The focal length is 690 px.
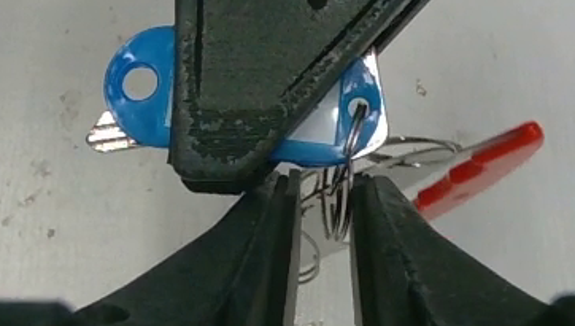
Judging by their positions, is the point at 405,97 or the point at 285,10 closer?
the point at 285,10

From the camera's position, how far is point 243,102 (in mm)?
113

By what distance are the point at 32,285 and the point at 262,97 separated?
27.4cm

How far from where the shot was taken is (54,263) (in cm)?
35.3

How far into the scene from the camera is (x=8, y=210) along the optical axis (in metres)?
0.36

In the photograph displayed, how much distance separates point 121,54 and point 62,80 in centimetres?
27.4

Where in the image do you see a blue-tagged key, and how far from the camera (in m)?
[137,85], 0.120 m

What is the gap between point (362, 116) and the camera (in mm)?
121

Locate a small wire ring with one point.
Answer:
(339,188)

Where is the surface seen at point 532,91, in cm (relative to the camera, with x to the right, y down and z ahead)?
(14.6, -4.2, 39.9)

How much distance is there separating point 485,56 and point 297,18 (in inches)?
12.31

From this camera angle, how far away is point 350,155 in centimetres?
12.1

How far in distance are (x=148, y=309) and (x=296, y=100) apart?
0.151 feet

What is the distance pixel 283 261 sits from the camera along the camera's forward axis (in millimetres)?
121

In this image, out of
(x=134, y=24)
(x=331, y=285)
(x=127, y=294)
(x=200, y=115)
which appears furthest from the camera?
(x=134, y=24)

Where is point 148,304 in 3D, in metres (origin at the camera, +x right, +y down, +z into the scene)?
(-0.016, 0.016, 0.081)

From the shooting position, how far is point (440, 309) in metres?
0.07

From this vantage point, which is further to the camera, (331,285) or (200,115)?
(331,285)

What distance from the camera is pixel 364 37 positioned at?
113mm
